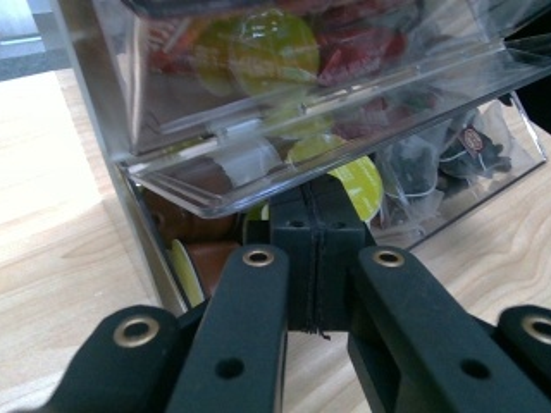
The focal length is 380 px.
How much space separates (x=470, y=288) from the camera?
0.276 metres

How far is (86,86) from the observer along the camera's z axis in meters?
0.116

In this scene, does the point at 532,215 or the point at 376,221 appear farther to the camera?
the point at 532,215

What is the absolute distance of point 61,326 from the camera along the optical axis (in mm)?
222

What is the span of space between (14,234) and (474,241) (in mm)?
345

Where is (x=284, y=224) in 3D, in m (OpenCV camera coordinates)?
(0.002, 0.004, 0.090)

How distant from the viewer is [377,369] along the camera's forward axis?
0.233 ft

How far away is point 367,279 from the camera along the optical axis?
2.83 inches

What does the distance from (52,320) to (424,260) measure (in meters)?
0.257

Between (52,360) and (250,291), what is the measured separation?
7.90 inches

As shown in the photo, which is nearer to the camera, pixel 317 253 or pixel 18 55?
pixel 317 253

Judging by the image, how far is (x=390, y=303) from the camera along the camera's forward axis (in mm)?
63

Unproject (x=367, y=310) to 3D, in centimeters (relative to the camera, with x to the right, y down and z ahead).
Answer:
(1.9, 2.1, 7.5)

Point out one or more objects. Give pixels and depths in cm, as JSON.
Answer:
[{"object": "yellow-green pod", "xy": [359, 184], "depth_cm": 19.5}]

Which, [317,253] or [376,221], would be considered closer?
[317,253]

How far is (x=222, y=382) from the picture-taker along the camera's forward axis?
1.93 inches

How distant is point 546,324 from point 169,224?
0.151 metres

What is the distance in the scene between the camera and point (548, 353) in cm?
5.4
